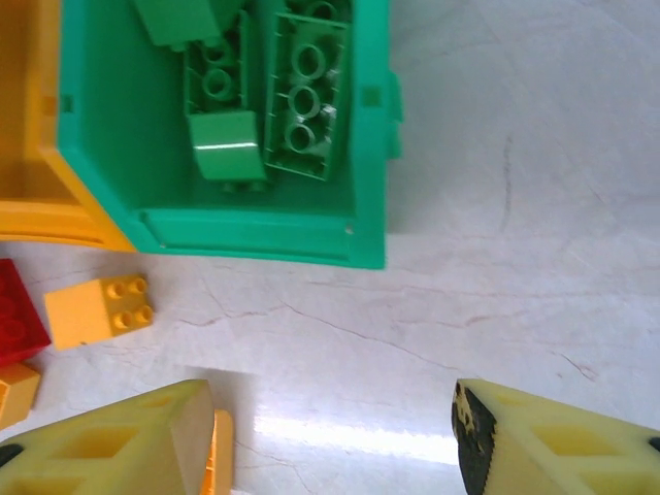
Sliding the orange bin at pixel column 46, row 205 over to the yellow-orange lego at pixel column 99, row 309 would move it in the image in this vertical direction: down.
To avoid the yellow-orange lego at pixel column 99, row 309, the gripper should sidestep right.
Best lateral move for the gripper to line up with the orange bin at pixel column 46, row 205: left.
